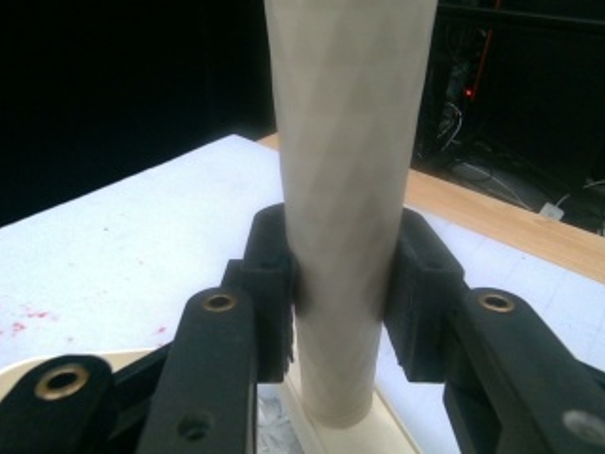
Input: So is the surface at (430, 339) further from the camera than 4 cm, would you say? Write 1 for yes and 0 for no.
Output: 1
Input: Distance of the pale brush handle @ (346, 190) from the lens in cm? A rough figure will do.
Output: about 7 cm
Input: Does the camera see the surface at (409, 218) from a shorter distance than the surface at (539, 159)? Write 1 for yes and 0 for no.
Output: 1
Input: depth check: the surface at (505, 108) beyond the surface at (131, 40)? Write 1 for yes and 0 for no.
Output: 1
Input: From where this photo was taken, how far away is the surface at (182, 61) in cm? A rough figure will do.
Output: about 107 cm
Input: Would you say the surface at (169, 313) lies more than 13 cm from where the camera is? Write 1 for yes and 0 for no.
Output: 1
